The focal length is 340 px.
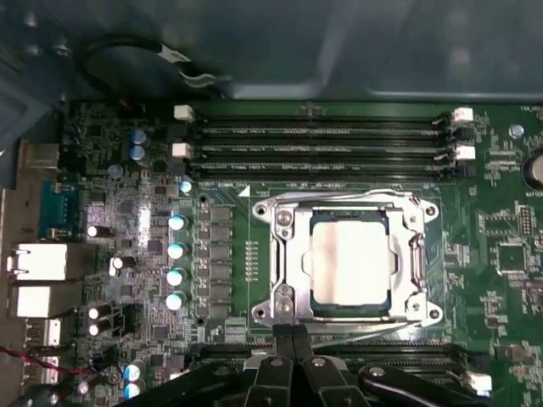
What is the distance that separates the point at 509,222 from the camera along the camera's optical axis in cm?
18.7

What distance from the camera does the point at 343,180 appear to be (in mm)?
187

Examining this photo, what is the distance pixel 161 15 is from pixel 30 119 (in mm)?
70

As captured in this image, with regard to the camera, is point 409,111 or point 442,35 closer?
point 442,35

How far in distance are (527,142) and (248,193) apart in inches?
6.41

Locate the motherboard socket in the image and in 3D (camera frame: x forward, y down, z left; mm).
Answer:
(280, 259), at (179, 28, -6)

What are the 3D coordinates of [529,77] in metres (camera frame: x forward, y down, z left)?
(0.167, -0.065, -0.131)

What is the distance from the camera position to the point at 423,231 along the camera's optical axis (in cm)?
18.1

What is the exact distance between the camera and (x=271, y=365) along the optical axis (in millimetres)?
107

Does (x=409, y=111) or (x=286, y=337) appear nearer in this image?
(x=286, y=337)

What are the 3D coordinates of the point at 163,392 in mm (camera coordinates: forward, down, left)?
(92, 51, 29)

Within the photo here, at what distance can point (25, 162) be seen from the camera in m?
0.162

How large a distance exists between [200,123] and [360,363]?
153 millimetres

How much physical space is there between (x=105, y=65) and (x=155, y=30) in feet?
0.118

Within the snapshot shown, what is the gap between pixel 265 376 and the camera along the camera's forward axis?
99mm

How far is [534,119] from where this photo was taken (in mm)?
193

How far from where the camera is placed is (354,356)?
17.5 cm
